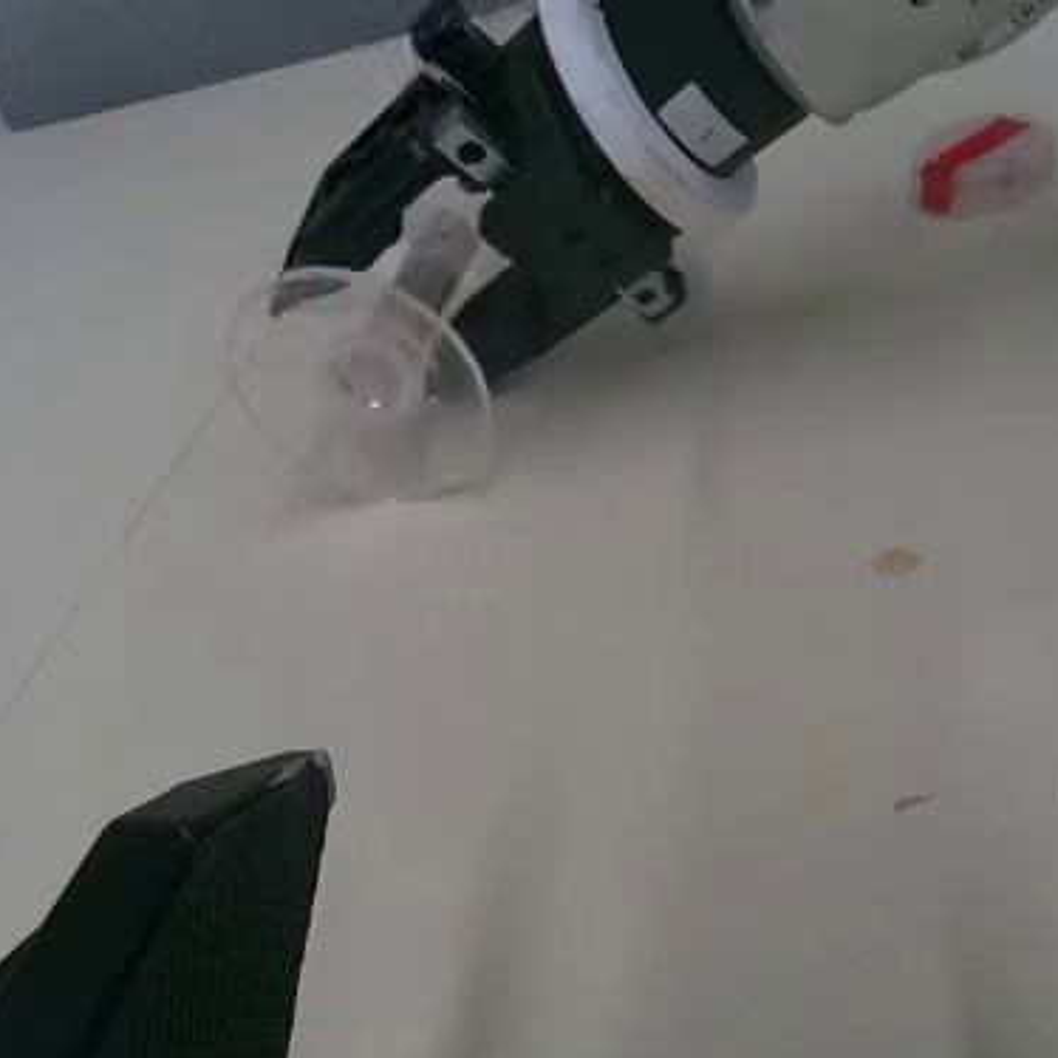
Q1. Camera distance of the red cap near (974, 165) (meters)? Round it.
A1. 0.32 m

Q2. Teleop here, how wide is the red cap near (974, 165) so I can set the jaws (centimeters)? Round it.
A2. 4 cm

